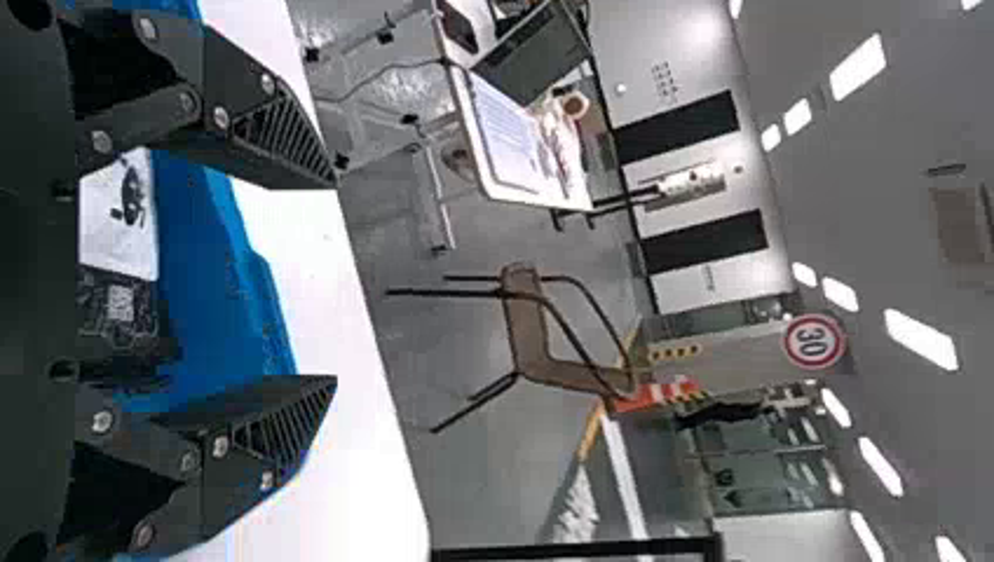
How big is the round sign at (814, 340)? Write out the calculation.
Actual size: about 46.3 cm
Endpoints: (814, 314), (814, 368)
Size in pixels = 368 - 314 = 54 px
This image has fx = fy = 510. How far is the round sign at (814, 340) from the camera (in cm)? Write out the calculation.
Depth = focal length * actual size / size in pixels = 510 * 46.3 / 54 = 437.3 cm
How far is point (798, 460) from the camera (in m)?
9.117
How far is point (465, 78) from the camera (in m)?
1.043
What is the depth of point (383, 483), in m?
0.443
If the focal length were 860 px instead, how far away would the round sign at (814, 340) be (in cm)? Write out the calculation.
Depth = focal length * actual size / size in pixels = 860 * 46.3 / 54 = 737.4 cm
